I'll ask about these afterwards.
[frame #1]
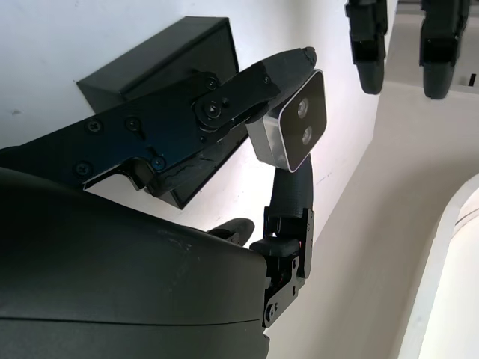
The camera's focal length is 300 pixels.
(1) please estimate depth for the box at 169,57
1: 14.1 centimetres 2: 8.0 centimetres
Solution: 1
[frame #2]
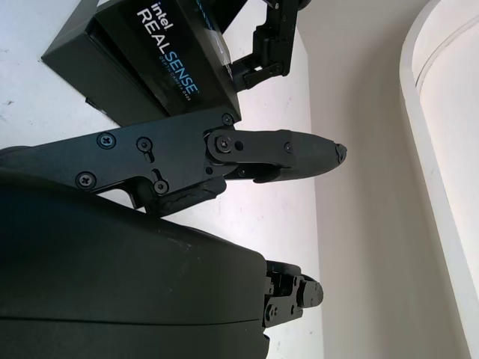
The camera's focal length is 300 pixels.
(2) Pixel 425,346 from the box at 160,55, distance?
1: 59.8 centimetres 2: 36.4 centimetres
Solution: 1
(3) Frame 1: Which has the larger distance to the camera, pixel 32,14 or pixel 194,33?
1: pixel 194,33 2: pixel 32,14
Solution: 1
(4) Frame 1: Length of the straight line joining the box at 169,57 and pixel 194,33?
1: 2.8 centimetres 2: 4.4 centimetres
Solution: 1
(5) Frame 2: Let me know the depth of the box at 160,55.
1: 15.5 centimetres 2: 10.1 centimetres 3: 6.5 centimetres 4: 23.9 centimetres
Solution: 1
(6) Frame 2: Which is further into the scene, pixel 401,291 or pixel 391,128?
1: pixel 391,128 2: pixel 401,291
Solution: 1
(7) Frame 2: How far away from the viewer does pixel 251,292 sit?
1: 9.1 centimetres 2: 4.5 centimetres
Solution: 1
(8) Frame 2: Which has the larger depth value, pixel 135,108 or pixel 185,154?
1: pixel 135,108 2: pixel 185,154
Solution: 1
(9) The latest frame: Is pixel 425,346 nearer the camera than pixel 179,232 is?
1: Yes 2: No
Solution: 2
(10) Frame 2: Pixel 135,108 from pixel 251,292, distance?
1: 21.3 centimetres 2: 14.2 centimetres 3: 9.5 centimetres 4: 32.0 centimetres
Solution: 2
